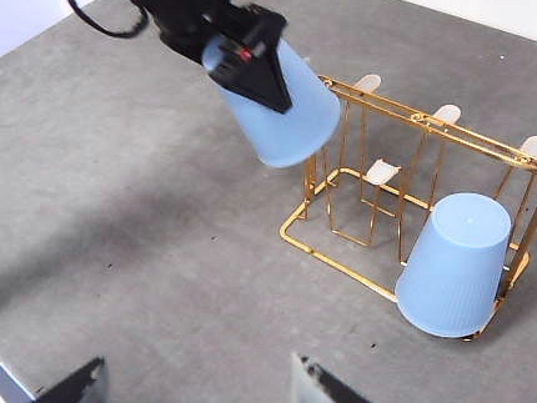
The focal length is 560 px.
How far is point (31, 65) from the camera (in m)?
0.906
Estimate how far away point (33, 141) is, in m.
0.792
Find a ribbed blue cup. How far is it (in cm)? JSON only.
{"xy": [445, 290], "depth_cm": 45.2}
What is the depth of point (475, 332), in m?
0.495
